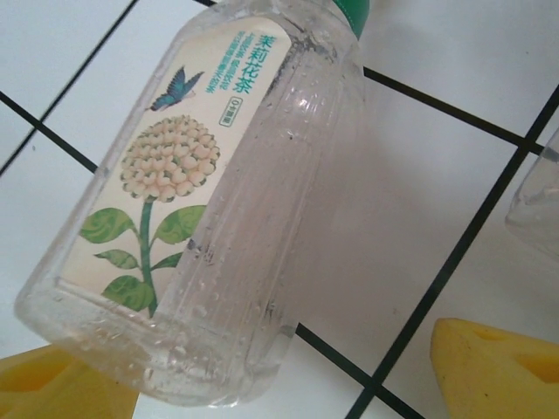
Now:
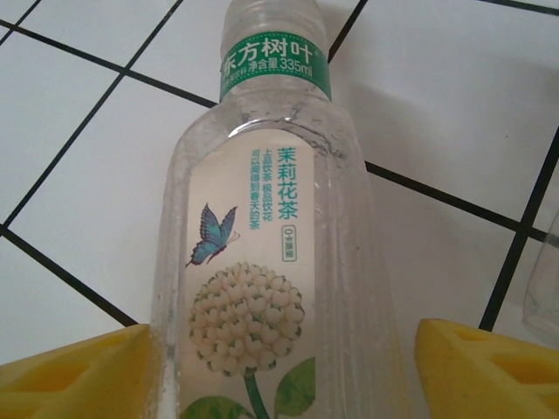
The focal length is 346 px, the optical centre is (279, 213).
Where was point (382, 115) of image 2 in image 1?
[402, 30]
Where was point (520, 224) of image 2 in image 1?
[523, 140]
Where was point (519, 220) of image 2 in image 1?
[523, 136]
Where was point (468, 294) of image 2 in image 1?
[460, 200]
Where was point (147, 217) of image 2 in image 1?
hidden
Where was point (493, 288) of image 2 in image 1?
[485, 196]
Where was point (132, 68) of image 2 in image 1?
out of view
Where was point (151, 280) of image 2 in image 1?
hidden
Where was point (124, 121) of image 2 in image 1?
[153, 30]
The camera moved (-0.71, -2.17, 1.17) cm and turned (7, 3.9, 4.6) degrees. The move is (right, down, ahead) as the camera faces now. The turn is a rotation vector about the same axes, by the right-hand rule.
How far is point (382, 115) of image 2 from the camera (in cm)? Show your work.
In image 1: (402, 30)
Lens distortion: small
Corrected for the turn = (402, 30) rotated by (-7, -3.9, -4.6) degrees = (358, 76)
Shift in y = 76 − 115 = -39 px
Pixels from centre = 76 − 213 = -137 px
Depth = (focal length × move down − pixels from centre × move ahead) / shift = (346 × (-2.17) − (-137) × 1.17) / (-39) = (-750.82 − (-160.29)) / (-39) = -590.53 / (-39) = 15.1 cm
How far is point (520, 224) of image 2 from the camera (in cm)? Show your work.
In image 1: (523, 140)
Lens distortion: small
Corrected for the turn = (523, 140) rotated by (-7, -3.9, -4.6) degrees = (480, 168)
Shift in y = 168 − 224 = -56 px
Pixels from centre = 168 − 213 = -45 px
Depth = (focal length × move down − pixels from centre × move ahead) / shift = (346 × (-2.17) − (-45) × 1.17) / (-56) = (-750.82 − (-52.65)) / (-56) = -698.17 / (-56) = 12.5 cm
